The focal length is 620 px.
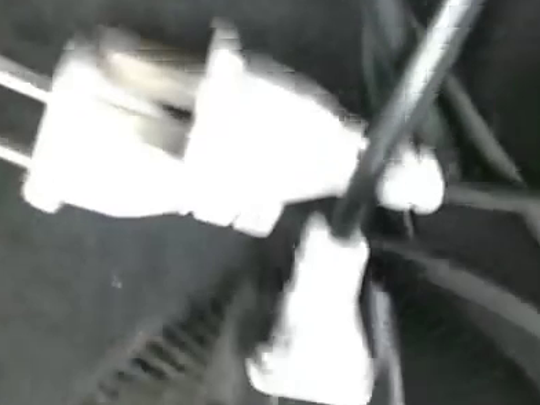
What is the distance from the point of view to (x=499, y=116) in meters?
0.09

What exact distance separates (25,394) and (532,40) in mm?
122

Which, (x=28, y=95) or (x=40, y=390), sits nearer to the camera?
(x=28, y=95)

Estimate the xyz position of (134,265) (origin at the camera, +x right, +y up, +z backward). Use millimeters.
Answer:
(-24, -11, -114)

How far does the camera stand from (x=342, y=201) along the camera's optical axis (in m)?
0.09

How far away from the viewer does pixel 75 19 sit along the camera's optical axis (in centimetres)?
8.8

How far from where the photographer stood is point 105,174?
92 millimetres

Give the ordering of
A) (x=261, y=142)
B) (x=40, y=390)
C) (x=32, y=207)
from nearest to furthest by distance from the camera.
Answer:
(x=261, y=142) < (x=32, y=207) < (x=40, y=390)

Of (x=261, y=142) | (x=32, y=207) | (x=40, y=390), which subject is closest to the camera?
(x=261, y=142)

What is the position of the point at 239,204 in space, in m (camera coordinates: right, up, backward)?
(-0.005, 0.000, -0.095)

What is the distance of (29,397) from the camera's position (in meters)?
0.14

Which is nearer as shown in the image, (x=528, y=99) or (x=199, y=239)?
(x=528, y=99)

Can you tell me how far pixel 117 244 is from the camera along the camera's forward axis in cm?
11.2

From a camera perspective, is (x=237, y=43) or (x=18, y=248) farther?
(x=18, y=248)

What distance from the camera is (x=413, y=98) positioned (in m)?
0.08

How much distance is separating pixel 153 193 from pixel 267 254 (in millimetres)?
25

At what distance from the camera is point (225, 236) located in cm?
10.9

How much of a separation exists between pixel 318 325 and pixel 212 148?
0.04 metres

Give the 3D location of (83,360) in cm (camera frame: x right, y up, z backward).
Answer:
(-3.8, -3.2, -13.1)

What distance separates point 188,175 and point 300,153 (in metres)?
0.02

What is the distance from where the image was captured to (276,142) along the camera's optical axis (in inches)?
3.37

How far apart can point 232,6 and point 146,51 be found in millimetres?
13

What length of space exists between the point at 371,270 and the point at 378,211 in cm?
1.3
